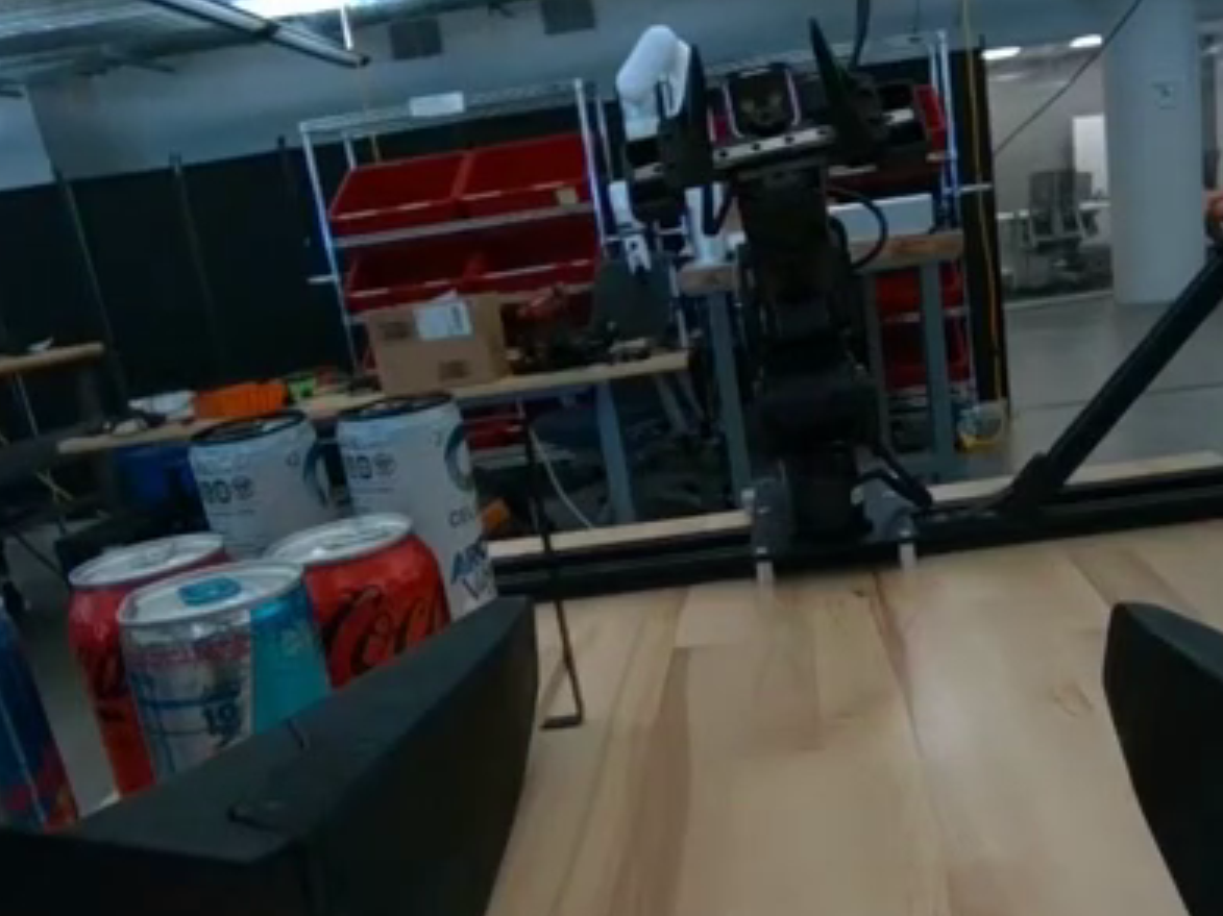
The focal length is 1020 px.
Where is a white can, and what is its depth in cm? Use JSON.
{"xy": [254, 458], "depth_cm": 46.2}
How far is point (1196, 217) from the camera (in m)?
5.13
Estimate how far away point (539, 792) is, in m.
0.51
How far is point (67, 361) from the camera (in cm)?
344.6
